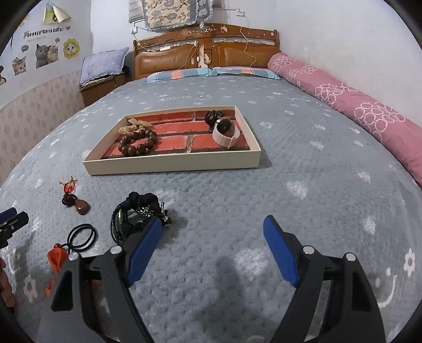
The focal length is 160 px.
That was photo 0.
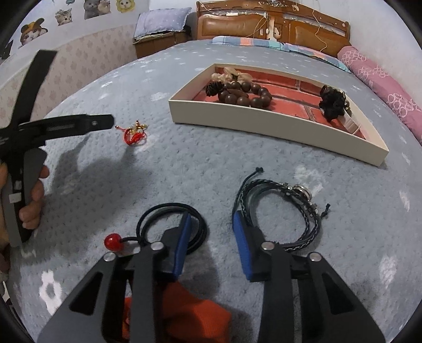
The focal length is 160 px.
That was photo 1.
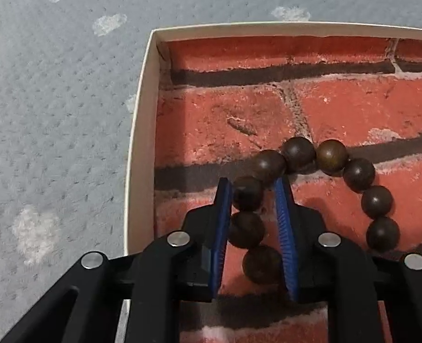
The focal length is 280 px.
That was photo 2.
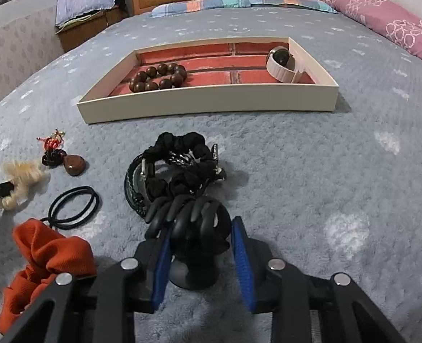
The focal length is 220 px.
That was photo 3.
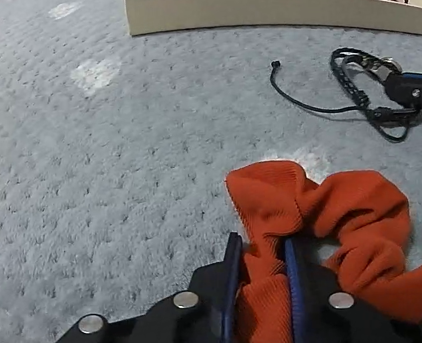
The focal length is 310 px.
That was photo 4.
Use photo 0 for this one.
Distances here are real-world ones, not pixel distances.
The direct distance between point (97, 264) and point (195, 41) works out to 211.3 centimetres.
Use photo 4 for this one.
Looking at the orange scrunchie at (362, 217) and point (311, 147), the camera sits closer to the orange scrunchie at (362, 217).
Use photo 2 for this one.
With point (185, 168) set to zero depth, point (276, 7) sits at 8.3 centimetres.
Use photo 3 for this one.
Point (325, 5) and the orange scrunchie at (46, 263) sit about 173.3 centimetres from each other.
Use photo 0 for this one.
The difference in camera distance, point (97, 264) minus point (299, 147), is -25.2 centimetres.
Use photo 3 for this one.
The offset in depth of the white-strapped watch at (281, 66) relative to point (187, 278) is 14.5 centimetres.
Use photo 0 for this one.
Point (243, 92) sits 71.8 centimetres from the camera.
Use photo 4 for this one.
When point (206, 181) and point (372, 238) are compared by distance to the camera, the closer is point (372, 238).
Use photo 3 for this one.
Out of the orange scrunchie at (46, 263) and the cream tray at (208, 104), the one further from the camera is the cream tray.
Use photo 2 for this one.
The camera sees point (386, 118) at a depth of 17.6 centimetres.
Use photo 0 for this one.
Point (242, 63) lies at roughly 150.1 centimetres from the camera.
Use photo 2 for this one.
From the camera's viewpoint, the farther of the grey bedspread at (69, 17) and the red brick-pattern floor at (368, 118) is the grey bedspread.
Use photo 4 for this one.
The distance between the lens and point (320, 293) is 8.0 centimetres.
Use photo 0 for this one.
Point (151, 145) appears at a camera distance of 31.6 centimetres.
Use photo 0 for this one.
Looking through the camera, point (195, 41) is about 144.1 centimetres away.
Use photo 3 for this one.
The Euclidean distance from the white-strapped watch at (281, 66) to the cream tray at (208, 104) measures 11.5 centimetres.
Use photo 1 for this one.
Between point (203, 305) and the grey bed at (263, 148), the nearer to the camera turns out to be point (203, 305).
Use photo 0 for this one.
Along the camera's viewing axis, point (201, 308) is 11.0 centimetres out.
